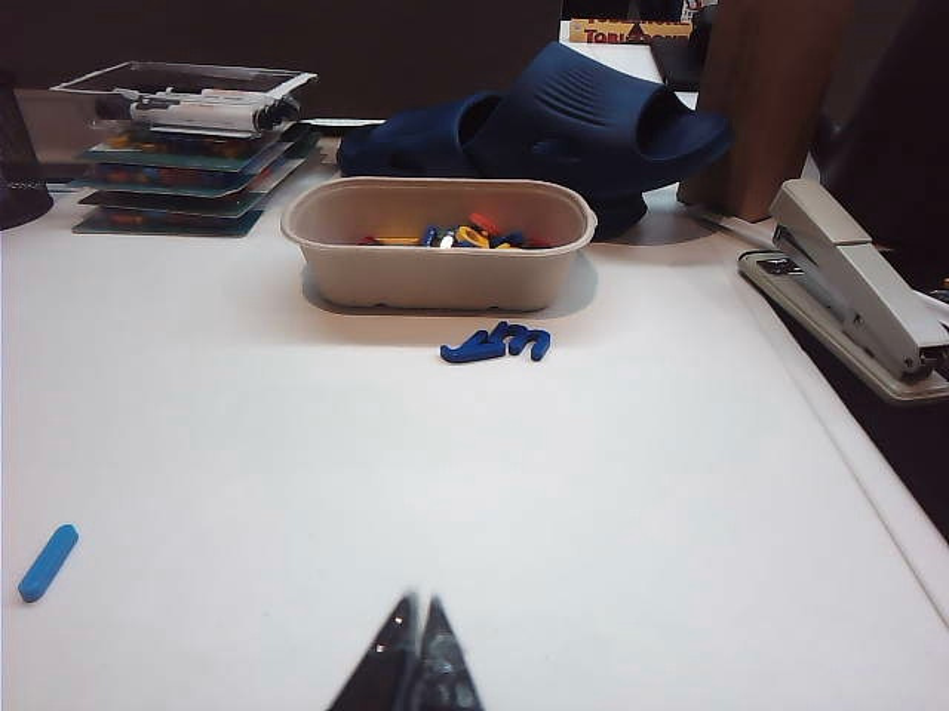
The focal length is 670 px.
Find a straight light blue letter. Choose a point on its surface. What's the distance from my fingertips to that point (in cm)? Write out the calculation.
Where the fingertips would meet: pixel (420, 615), depth ≈ 9.6 cm
Straight light blue letter: pixel (48, 560), depth ≈ 25.2 cm
Forward = object depth − fingertip depth = 25.2 − 9.6 = 15.6 cm
Right of the fingertips ≈ -15.3 cm
Down from the fingertips ≈ 4.0 cm
Total distance = √(forward² + right² + down²) = √(15.6² + (-15.3)² + 4.0²) = 22.2 cm
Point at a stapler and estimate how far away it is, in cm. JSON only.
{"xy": [859, 291], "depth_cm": 36.4}
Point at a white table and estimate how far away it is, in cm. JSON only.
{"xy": [623, 505], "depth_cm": 28.7}
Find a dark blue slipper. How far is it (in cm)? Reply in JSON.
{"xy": [564, 122], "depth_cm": 46.5}
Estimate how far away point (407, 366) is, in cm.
36.7
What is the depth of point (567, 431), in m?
0.33
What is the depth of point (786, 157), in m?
0.51
